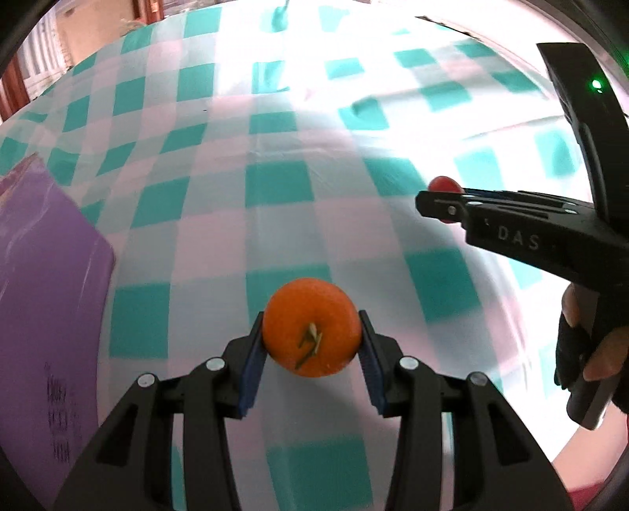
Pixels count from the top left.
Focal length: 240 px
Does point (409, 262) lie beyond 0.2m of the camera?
no
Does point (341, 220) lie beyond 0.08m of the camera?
yes
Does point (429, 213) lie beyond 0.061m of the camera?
yes
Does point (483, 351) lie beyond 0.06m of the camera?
yes
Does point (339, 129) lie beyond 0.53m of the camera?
no
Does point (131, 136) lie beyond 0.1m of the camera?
yes
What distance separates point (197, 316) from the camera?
0.141m
